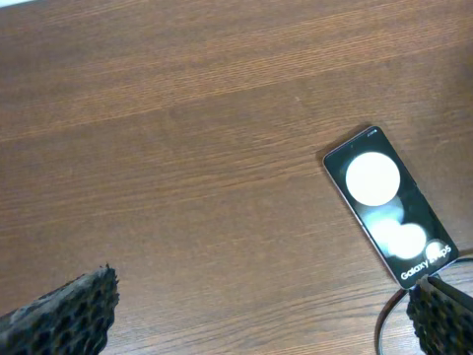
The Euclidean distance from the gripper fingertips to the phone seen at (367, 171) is 26.4 centimetres.
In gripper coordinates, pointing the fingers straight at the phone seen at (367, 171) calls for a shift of 10.1 centimetres to the right and 6.9 centimetres down.
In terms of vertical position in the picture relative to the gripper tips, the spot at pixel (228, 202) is further up.
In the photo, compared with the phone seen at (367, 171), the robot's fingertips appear lower.
